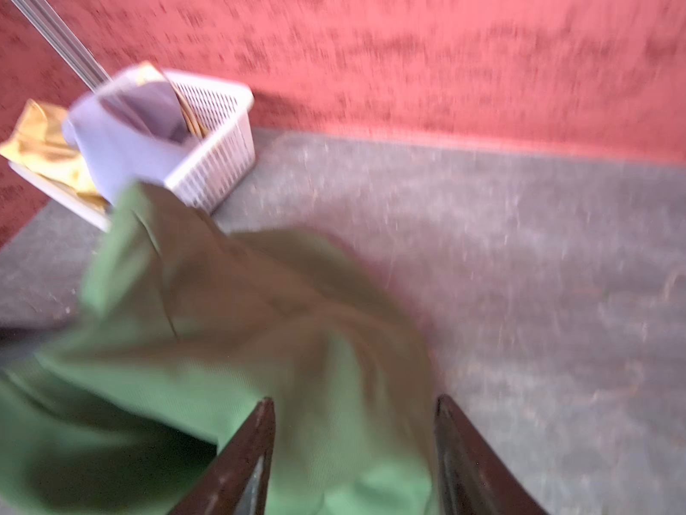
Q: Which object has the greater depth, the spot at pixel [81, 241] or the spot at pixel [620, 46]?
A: The spot at pixel [81, 241]
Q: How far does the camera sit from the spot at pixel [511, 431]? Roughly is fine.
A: Approx. 26 cm
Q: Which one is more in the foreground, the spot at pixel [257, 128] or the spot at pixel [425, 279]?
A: The spot at pixel [425, 279]
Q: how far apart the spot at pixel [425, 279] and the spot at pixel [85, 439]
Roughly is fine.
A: Approx. 30 cm
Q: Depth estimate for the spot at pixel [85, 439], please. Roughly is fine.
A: Approx. 12 cm
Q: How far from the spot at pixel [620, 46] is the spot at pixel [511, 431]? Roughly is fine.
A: Approx. 38 cm
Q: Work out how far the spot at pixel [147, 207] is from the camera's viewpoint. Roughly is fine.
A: Approx. 17 cm
